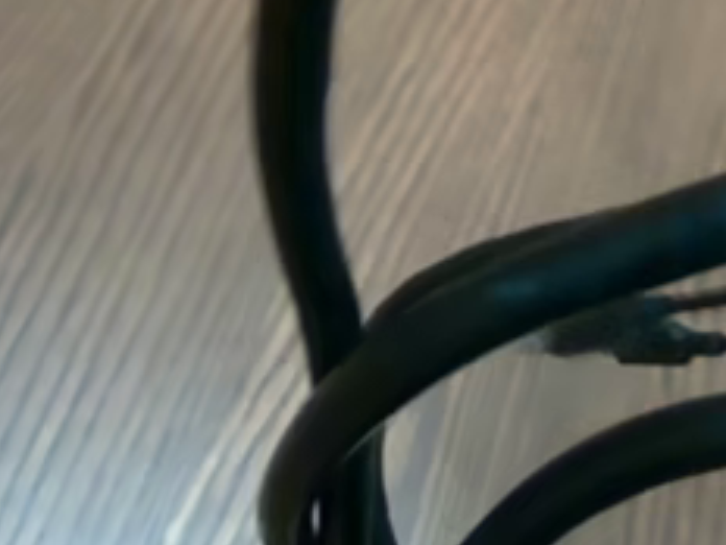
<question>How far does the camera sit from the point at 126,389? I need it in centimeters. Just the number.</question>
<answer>40.4</answer>
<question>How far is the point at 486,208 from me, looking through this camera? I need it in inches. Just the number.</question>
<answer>18.3</answer>
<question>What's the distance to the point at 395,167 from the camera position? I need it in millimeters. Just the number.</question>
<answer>471</answer>
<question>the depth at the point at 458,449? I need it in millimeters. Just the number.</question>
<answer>409</answer>
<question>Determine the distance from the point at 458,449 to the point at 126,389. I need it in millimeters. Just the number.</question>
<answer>133</answer>
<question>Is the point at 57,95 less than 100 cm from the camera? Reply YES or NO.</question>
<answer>YES</answer>
